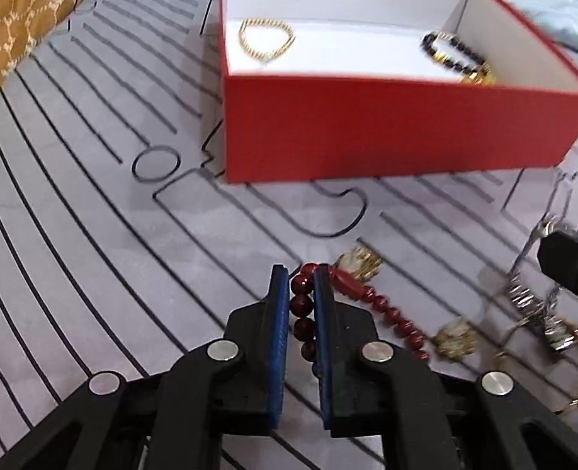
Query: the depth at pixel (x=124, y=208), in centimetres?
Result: 17.7
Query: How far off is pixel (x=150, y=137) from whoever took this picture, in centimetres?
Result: 20.3
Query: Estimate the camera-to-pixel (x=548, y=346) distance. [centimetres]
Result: 15.8
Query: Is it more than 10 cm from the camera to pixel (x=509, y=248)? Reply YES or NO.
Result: YES.
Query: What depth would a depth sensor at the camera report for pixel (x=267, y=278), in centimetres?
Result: 16.8
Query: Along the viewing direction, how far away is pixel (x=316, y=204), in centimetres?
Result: 19.1
